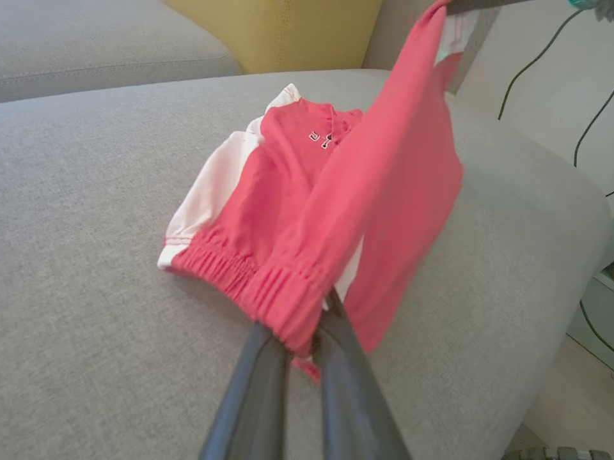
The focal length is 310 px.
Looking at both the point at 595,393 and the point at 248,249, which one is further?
the point at 595,393

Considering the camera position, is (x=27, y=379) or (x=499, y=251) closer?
(x=27, y=379)

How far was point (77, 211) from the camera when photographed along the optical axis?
19.7 cm

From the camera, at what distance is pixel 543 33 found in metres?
0.758

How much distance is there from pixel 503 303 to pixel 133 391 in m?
0.271

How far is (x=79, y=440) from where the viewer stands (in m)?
0.121

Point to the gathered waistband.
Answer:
[243,279]

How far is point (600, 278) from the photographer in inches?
25.70

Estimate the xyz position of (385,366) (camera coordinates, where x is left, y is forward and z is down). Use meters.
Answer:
(-0.047, 0.185, 0.082)

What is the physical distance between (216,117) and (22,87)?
0.320 meters

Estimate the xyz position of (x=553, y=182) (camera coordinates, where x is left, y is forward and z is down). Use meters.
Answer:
(-0.343, 0.437, -0.067)

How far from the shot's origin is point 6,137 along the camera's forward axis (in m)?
0.236

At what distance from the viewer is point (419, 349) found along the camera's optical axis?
201mm

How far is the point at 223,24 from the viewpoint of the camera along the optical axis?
0.683m

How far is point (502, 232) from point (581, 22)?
0.747 metres

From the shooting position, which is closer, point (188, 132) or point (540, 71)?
point (188, 132)

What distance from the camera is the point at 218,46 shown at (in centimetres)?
63.9

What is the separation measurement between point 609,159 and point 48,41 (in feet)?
3.753
